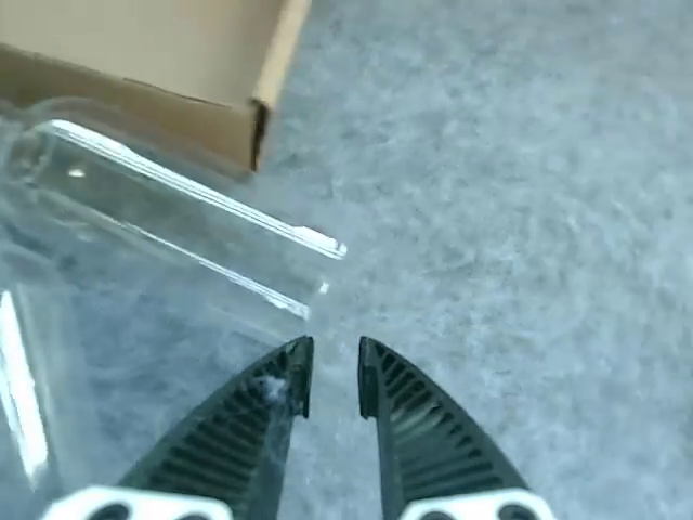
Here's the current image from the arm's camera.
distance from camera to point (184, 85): 16.8 cm
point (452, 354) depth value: 16.2 cm
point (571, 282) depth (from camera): 18.0 cm
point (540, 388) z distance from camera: 16.5 cm
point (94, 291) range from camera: 14.3 cm
